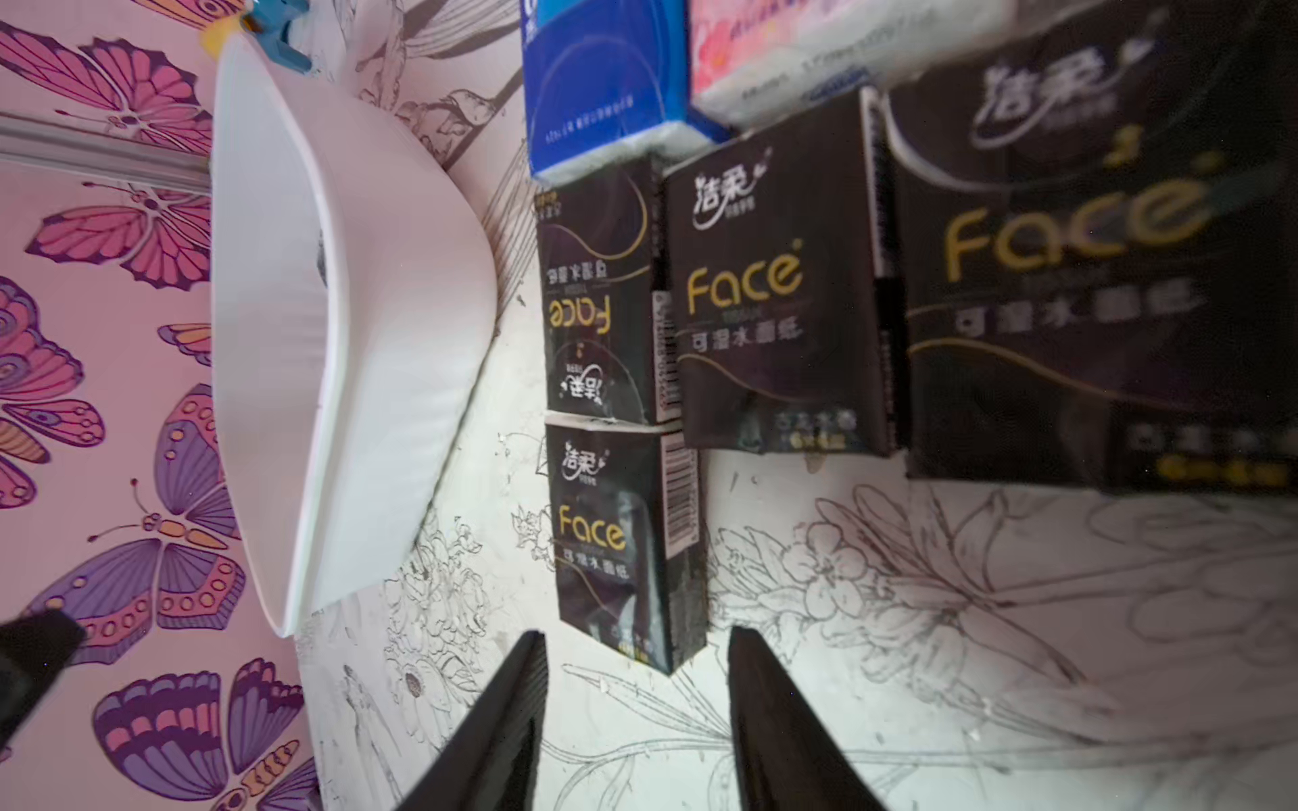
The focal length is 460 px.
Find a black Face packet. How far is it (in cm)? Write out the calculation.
Pixel: (624, 471)
Endpoints: (621, 425), (637, 660)
Apparent size = √((637 − 621)² + (660 − 425)²) = 236 px
Physical size ≈ 6.2 cm
Distance from the camera = focal length × physical size ÷ apparent size = 460 × 6.2 ÷ 236 = 12.1 cm
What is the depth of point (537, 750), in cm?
9.1
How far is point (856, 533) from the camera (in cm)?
10.8
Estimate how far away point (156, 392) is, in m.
0.52
